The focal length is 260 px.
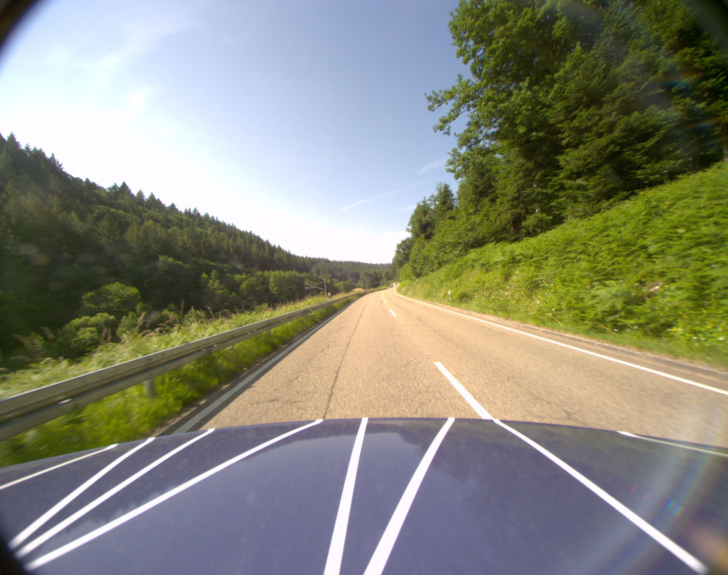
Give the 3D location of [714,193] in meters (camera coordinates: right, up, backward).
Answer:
(8.91, 2.48, -6.53)

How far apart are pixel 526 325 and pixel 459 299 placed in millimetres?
7512

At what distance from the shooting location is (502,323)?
33.3 feet

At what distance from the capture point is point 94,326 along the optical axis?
70468mm

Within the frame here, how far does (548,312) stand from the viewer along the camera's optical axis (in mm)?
8838

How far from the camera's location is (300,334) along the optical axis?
8.99 m

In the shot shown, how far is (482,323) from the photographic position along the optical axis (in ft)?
33.9

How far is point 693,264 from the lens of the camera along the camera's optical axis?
5.65 m

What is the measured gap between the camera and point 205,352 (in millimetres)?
4450

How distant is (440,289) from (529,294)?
13280 millimetres

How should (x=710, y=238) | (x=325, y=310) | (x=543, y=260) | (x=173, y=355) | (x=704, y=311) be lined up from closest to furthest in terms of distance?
(x=173, y=355)
(x=704, y=311)
(x=710, y=238)
(x=543, y=260)
(x=325, y=310)

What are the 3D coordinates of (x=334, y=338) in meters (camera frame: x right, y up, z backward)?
(-1.05, -1.61, -8.59)

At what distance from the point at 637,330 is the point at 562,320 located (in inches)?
70.4

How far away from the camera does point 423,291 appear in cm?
2986

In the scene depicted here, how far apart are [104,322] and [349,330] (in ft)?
307

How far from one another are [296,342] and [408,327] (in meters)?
4.38

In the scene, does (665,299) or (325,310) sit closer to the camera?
(665,299)

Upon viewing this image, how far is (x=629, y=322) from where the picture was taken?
5.94 meters

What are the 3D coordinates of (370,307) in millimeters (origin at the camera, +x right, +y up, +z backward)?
(389, -1352, -19797)

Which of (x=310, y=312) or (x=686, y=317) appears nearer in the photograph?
(x=686, y=317)

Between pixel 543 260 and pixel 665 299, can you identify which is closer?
pixel 665 299

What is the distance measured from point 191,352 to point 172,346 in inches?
16.0

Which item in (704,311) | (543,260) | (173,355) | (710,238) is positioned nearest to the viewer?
(173,355)
